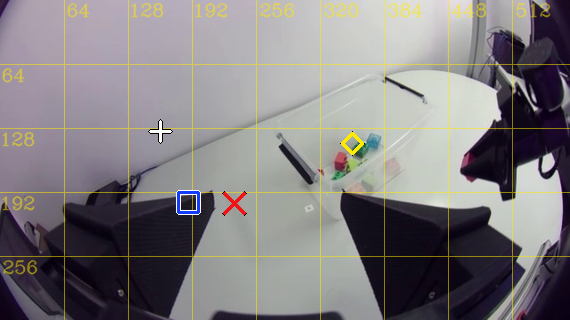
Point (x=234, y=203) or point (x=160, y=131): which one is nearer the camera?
point (x=234, y=203)
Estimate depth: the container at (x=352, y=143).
19.3 inches
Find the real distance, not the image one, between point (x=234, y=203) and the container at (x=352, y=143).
13.2 inches
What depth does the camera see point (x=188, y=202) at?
3.0 inches
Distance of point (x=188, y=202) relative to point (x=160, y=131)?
25.4 inches
